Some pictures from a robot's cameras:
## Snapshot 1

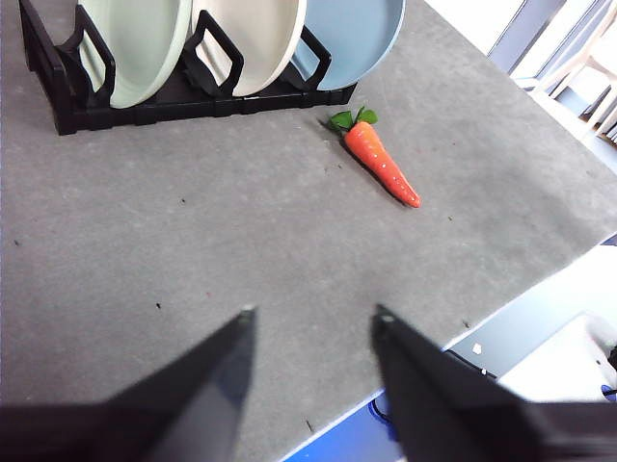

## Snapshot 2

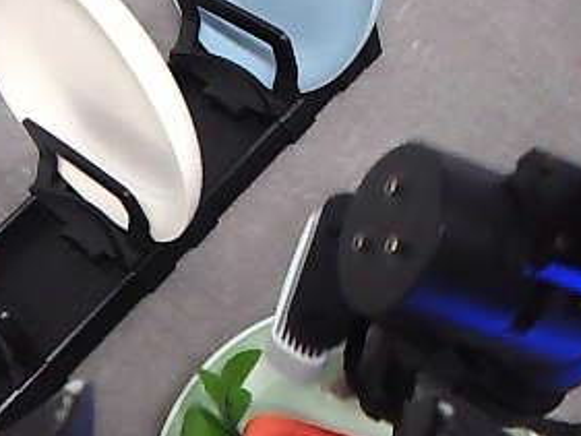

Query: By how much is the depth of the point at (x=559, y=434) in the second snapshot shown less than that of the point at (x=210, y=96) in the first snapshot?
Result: 192 mm.
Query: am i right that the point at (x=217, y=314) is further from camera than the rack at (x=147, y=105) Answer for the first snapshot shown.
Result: No.
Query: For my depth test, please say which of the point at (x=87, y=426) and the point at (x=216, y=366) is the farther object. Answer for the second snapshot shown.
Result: The point at (x=216, y=366).
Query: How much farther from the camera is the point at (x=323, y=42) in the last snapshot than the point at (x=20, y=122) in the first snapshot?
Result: 160 mm.
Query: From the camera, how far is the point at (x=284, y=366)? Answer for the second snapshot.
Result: 360 mm.
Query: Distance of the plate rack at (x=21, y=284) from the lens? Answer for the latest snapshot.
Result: 604 mm.
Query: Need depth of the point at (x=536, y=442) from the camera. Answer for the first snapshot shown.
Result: 53 mm.
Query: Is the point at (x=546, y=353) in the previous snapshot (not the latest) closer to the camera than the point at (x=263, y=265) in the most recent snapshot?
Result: Yes.
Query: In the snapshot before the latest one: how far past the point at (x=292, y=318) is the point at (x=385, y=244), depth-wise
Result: 109 mm.
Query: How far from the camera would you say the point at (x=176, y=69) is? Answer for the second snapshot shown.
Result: 675 mm.
